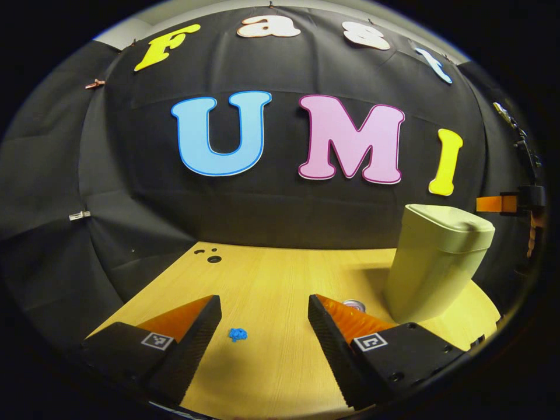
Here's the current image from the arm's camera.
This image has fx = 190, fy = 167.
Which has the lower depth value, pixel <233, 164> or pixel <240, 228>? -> pixel <233, 164>
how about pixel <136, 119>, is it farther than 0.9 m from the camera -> No
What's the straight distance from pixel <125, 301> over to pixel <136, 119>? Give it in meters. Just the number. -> 0.899
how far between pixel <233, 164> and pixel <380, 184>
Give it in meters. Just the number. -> 0.489
